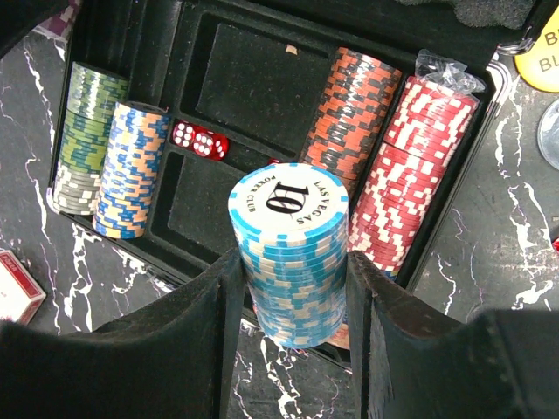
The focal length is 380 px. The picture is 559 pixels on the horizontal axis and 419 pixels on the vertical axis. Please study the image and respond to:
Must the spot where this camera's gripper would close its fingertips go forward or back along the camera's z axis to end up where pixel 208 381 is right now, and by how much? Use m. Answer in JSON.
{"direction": "back", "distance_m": 0.052}

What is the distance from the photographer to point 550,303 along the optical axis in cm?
21.9

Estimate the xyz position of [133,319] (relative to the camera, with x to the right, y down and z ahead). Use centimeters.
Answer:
(-3.1, 2.3, 8.3)

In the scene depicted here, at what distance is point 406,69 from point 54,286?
0.39 metres

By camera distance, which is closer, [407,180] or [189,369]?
[189,369]

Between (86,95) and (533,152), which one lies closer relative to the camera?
(533,152)

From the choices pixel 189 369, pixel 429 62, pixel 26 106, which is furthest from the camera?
pixel 26 106

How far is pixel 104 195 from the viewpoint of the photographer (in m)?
0.29

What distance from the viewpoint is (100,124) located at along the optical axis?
0.29m

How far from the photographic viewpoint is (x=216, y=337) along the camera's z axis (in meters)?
0.10

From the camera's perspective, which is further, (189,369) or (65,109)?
(65,109)

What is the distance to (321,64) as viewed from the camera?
0.25 m

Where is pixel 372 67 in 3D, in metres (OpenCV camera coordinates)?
(0.050, -0.076, 0.198)

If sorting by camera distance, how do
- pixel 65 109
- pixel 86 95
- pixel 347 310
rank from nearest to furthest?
pixel 347 310 < pixel 86 95 < pixel 65 109

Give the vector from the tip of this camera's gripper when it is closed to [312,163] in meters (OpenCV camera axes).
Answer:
(0.013, -0.046, 0.073)

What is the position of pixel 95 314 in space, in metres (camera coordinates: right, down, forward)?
(-0.179, 0.103, 0.386)

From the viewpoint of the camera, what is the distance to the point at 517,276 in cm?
22.5

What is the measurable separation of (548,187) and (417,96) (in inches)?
3.99

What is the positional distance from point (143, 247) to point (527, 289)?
0.27m

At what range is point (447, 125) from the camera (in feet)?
0.62

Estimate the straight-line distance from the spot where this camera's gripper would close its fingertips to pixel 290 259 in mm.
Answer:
31

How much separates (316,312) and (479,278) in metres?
0.15

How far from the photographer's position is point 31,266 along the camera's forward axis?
412 mm

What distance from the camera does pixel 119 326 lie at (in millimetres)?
78

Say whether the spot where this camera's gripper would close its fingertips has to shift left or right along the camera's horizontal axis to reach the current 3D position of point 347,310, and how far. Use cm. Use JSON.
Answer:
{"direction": "right", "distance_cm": 2.2}

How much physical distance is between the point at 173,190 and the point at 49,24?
0.452ft

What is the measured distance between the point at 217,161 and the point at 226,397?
187 mm
